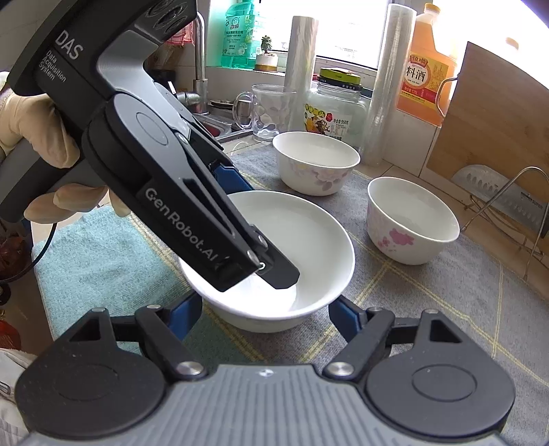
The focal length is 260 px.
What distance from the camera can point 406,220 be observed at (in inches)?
10.56

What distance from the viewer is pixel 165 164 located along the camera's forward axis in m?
0.073

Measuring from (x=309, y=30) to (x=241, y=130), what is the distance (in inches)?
9.36

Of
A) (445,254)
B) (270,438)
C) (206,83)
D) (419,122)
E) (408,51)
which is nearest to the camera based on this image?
(270,438)

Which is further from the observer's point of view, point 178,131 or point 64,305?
point 64,305

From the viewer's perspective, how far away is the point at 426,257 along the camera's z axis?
0.207m

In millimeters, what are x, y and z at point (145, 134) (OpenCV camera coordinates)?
(-40, -33, 73)

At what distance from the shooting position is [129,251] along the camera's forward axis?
210 mm

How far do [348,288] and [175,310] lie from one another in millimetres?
149

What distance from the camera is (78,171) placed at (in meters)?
0.092

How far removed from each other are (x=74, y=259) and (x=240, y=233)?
0.199 meters

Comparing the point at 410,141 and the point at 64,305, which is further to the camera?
the point at 410,141

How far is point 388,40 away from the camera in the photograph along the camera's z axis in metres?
0.278

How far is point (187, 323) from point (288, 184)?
8.69 inches

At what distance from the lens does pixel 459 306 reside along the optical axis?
195 millimetres

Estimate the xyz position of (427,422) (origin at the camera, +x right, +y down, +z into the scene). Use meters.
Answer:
(0.031, 0.035, 0.031)

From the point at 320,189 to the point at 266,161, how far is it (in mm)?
115

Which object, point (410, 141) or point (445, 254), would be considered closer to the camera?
point (445, 254)

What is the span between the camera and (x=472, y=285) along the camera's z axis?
21.5 cm

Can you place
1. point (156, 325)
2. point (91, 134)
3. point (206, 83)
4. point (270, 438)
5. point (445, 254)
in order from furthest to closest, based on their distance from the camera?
point (206, 83), point (445, 254), point (156, 325), point (91, 134), point (270, 438)

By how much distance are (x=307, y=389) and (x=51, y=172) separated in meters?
0.136

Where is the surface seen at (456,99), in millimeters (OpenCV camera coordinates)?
(287, -205, 262)

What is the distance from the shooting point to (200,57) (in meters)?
0.475
